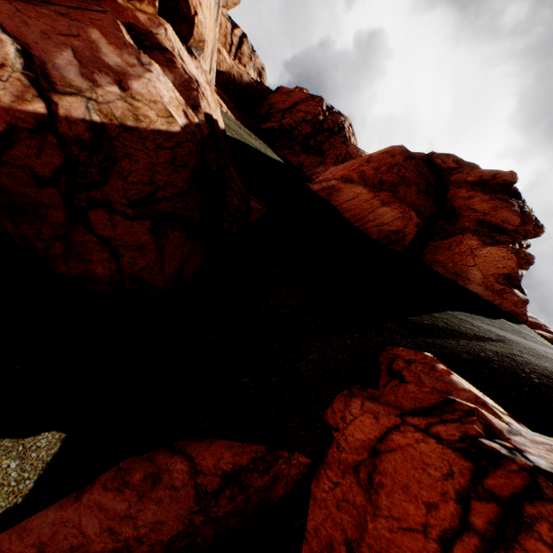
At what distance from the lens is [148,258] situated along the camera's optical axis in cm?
620

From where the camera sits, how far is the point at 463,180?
50.8 ft

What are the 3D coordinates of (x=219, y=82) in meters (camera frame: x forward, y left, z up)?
(28.75, 5.88, 20.17)

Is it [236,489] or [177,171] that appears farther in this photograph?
[177,171]

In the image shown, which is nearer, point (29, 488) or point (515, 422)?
point (29, 488)

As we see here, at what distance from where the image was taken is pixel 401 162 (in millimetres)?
15766

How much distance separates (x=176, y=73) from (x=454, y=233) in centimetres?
1446

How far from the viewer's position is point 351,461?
3979mm

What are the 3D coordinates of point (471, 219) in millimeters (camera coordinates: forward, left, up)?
(14578, -10273, 3030)

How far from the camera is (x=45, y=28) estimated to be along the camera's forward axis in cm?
614

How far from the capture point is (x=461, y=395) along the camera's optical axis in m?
4.62

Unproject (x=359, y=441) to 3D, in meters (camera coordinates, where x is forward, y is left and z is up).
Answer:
(4.12, -1.24, -2.47)

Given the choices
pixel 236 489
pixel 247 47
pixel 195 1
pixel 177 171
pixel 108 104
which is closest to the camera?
pixel 236 489

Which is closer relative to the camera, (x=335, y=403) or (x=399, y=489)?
(x=399, y=489)

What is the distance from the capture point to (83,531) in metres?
3.07

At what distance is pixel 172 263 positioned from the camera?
6773mm

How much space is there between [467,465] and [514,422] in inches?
67.0

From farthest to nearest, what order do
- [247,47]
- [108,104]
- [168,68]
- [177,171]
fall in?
[247,47] > [168,68] > [177,171] > [108,104]

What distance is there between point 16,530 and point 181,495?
1.71m

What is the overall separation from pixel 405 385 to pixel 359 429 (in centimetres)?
134

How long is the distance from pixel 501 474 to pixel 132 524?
14.3 feet

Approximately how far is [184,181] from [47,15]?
466 cm

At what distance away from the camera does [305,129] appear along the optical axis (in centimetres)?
3128
